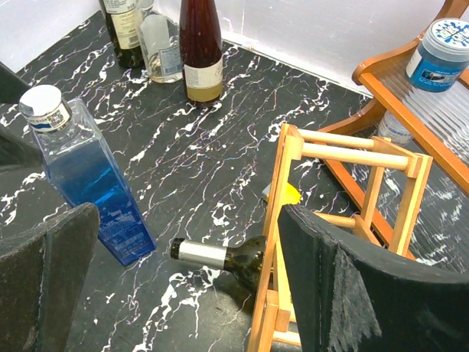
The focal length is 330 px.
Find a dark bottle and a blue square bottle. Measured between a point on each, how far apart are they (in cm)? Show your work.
Dark bottle: pixel (200, 34), depth ≈ 52.1 cm
Blue square bottle: pixel (85, 176), depth ≈ 29.7 cm
Difference across the image ≈ 24.2 cm
Depth difference = 52.1 - 29.7 = 22.4 cm
Distance = sqrt(difference across the image^2 + depth difference^2) = sqrt(24.2^2 + 22.4^2) = 33.0 cm
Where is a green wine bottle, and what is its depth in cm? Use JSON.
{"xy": [238, 260], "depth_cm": 39.8}
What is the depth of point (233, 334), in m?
0.441
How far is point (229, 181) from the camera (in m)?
0.565
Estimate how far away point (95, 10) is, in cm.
84.9
